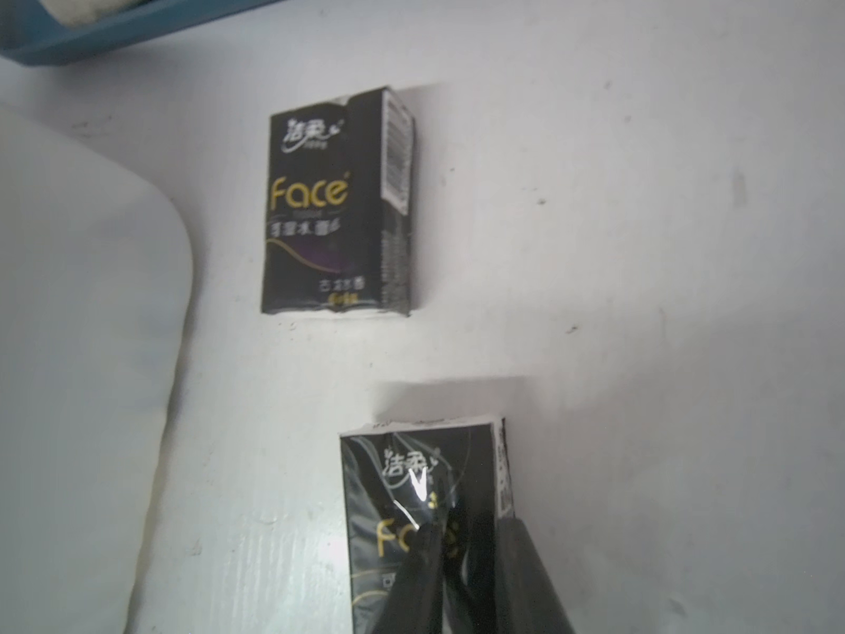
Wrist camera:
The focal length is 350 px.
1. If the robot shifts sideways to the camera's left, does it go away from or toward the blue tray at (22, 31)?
toward
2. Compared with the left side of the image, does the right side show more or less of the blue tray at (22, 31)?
less
